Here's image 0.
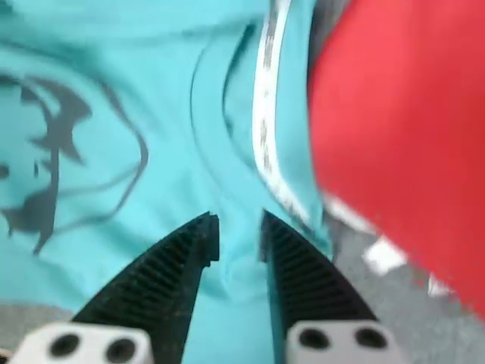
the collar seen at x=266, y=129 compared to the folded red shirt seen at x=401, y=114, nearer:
The folded red shirt
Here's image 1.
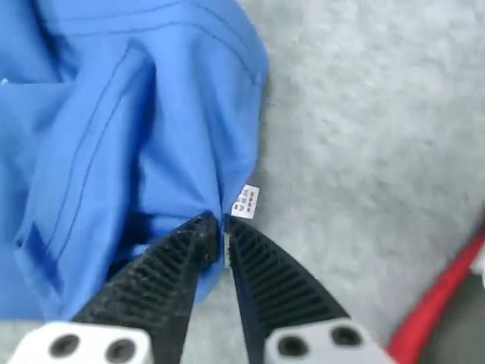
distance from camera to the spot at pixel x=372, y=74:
16.2 cm
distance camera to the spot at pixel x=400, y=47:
15.9 cm
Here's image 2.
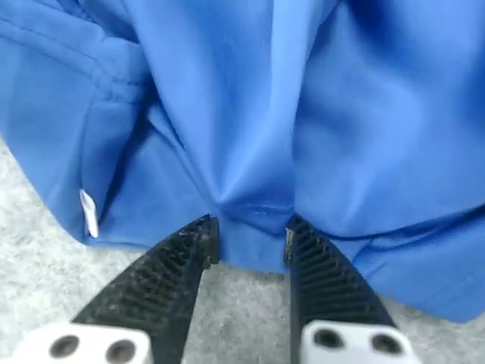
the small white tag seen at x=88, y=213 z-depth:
14.0 cm
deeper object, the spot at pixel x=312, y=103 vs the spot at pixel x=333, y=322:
The spot at pixel x=312, y=103
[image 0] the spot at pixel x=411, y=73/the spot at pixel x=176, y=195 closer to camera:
The spot at pixel x=411, y=73
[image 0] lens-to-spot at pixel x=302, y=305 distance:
8.7 cm
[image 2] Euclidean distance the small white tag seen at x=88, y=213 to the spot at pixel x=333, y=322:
10.4 cm
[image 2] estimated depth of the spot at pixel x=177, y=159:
14.0 cm
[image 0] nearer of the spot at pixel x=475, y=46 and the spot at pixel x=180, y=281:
The spot at pixel x=180, y=281
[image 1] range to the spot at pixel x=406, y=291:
18.4 cm
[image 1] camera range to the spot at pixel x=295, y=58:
16.1 cm
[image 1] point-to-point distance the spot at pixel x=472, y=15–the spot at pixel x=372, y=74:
5.1 cm
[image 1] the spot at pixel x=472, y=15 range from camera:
15.5 cm
